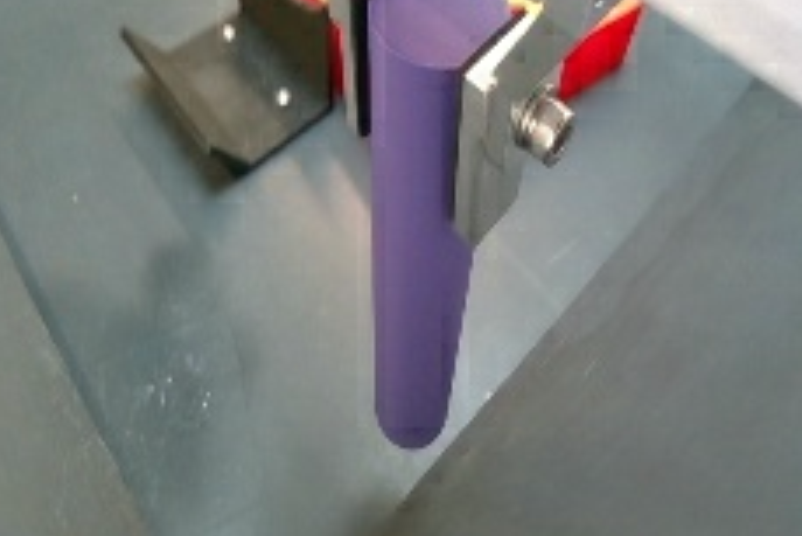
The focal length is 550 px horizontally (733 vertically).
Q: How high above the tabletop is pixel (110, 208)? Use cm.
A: 0.0 centimetres
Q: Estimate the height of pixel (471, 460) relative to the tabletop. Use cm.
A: 2.7 centimetres
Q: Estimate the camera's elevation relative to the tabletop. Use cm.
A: 29.4 centimetres
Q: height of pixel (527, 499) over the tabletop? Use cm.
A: 6.0 centimetres
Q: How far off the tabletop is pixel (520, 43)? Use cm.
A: 22.8 centimetres
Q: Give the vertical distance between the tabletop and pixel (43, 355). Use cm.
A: 1.9 centimetres
